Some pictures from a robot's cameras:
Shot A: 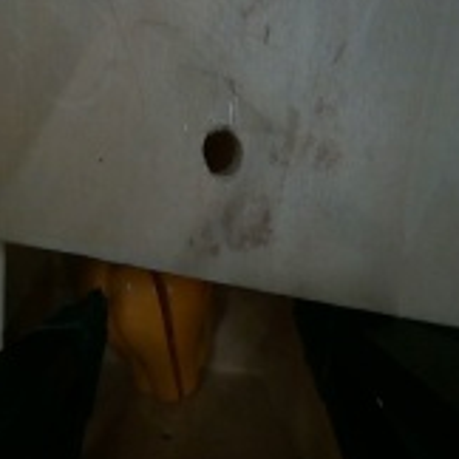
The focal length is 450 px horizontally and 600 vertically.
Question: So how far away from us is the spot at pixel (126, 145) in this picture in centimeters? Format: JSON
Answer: {"value_cm": 9.5}

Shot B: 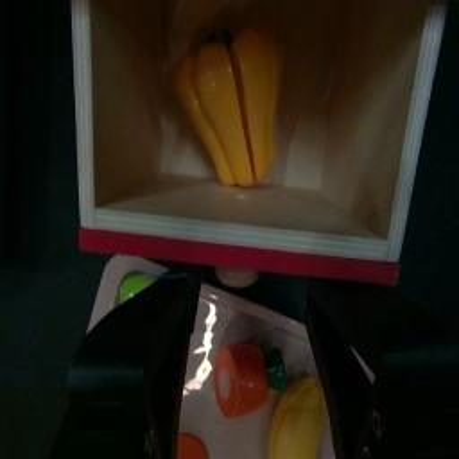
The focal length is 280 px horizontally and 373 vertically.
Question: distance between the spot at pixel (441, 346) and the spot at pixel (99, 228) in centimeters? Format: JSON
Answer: {"value_cm": 10.2}

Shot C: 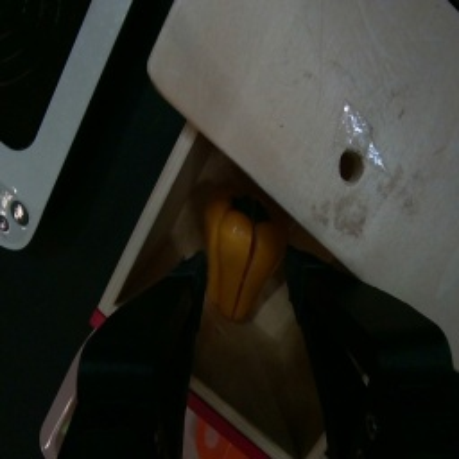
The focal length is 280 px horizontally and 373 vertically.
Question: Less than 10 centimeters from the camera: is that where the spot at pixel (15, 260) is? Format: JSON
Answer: {"value": false}

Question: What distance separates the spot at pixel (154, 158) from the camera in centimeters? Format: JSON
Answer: {"value_cm": 18.8}

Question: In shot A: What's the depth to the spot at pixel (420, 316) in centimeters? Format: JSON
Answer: {"value_cm": 11.6}

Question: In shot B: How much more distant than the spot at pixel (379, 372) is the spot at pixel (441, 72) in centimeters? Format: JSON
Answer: {"value_cm": 11.7}

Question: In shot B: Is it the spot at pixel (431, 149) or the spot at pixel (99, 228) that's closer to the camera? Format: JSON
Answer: {"value": "spot at pixel (99, 228)"}

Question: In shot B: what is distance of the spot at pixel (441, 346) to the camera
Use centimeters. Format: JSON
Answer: {"value_cm": 7.1}

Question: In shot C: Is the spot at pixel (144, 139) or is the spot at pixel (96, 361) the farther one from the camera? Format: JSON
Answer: {"value": "spot at pixel (144, 139)"}

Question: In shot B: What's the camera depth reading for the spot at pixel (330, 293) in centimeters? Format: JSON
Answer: {"value_cm": 9.8}

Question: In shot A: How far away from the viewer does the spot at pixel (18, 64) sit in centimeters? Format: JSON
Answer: {"value_cm": 8.9}

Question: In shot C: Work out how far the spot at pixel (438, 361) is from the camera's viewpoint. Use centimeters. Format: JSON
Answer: {"value_cm": 7.1}

